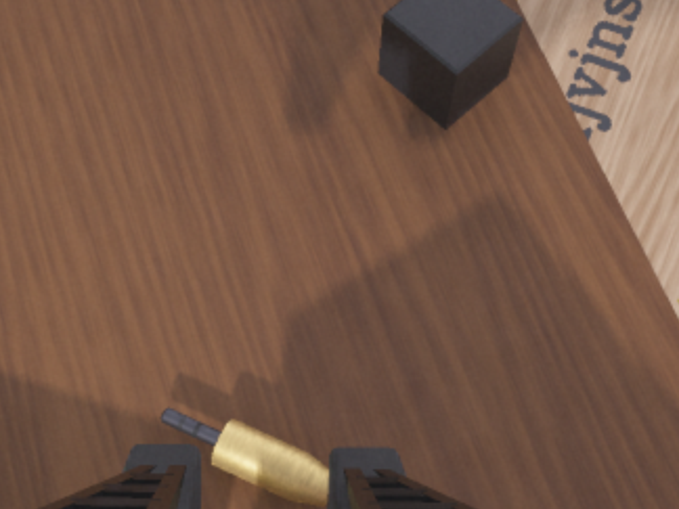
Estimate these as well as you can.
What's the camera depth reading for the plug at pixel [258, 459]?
8.3 inches
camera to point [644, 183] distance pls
10.0 inches
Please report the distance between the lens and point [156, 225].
9.7 inches
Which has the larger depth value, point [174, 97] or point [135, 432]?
Point [174, 97]
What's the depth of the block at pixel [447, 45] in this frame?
9.6 inches
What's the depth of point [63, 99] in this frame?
10.3 inches
